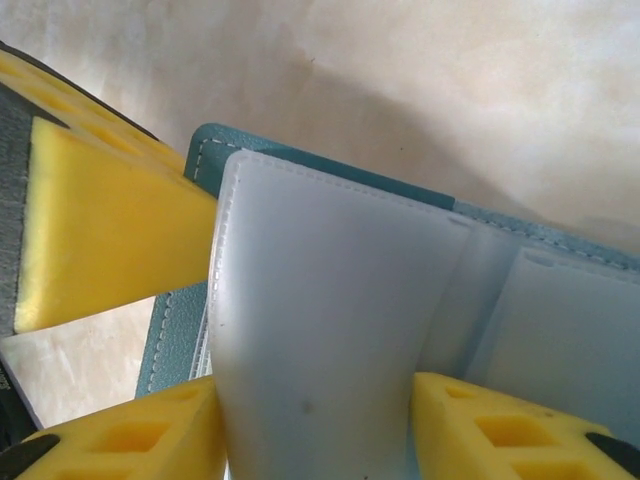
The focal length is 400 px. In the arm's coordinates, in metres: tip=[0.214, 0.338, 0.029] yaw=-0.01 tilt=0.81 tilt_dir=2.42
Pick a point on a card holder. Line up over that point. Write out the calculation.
Card holder: at (330, 300)
Where the gripper would land: (322, 392)
Error right in the image ~ 0.011 m
Error up in the image ~ 0.023 m
Image right, in the arm's axes = (cos(yaw), sin(yaw)) = (cos(-0.01), sin(-0.01)) = (1.000, -0.010)
Image up, in the arm's axes = (-sin(yaw), cos(yaw)) = (0.010, 1.000)
Move = error right * image right + error up * image up = 0.011 * (1.000, -0.010) + 0.023 * (0.010, 1.000) = (0.011, 0.023) m
Target = tip + move = (0.214, 0.338) + (0.011, 0.023) = (0.225, 0.361) m
Length of the move = sqrt(0.011**2 + 0.023**2) = 0.025 m
Lined up before moving (within 0.02 m)? 0.025 >= 0.02, so no
